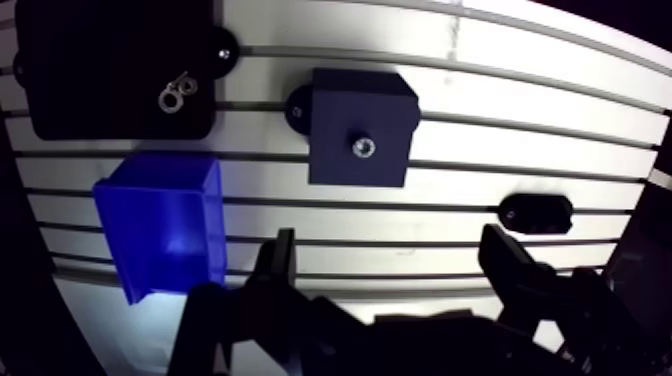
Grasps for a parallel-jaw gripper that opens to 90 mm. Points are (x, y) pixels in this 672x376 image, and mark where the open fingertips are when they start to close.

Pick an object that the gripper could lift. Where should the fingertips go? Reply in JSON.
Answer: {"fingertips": [[302, 103], [416, 123]]}

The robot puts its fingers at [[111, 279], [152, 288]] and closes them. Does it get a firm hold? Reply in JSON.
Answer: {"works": false, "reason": "off_balance"}

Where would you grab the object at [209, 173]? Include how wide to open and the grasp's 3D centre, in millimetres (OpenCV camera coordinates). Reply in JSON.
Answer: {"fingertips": [[195, 244], [237, 249]], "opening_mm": 41, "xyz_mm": [-99, 52, 349]}

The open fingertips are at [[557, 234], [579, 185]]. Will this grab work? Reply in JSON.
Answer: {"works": false, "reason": "slips"}

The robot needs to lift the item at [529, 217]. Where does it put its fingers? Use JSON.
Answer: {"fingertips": [[517, 230], [529, 190]]}

